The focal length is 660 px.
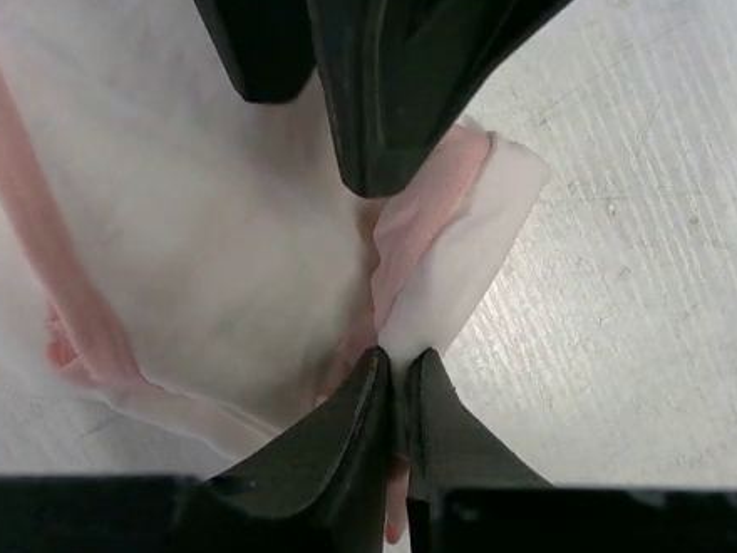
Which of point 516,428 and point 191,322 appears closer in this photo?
point 191,322

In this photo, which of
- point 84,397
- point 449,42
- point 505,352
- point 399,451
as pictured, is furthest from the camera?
point 505,352

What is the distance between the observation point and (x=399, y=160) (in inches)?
4.09

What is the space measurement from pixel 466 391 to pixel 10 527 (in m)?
0.141

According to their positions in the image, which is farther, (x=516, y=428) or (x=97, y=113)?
(x=516, y=428)

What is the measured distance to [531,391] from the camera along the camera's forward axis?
6.71 inches

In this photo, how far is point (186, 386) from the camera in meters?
0.149

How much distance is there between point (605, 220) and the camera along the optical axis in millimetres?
173

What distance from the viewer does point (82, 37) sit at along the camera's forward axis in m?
0.146

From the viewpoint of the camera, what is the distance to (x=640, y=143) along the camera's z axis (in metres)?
0.174

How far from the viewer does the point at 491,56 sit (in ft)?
0.336

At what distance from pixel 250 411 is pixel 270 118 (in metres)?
0.066

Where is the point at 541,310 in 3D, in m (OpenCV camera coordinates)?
(0.046, 0.009, 0.170)

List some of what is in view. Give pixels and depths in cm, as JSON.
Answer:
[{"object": "underwear", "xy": [213, 245], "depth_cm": 14.9}]

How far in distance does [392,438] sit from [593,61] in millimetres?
113

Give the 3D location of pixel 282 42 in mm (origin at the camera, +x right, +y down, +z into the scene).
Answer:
(-15, -41, 118)

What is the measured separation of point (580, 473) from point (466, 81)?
118 millimetres

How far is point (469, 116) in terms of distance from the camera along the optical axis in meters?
0.164
